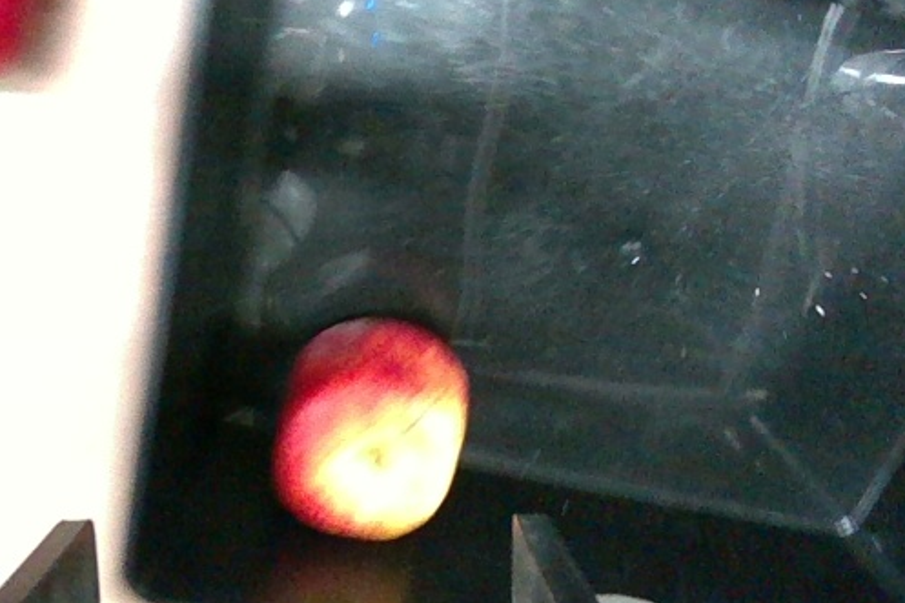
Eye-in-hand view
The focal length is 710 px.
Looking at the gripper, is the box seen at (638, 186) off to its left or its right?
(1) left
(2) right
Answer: (2)
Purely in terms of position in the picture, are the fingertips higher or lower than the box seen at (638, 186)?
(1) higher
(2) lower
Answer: (2)
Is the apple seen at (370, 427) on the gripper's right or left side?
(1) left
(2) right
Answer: (2)
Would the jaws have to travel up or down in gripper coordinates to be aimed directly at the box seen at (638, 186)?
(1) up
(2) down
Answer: (1)
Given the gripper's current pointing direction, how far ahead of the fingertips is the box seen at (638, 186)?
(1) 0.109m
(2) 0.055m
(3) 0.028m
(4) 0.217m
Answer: (1)
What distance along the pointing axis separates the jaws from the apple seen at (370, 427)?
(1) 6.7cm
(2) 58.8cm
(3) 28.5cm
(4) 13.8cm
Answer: (1)
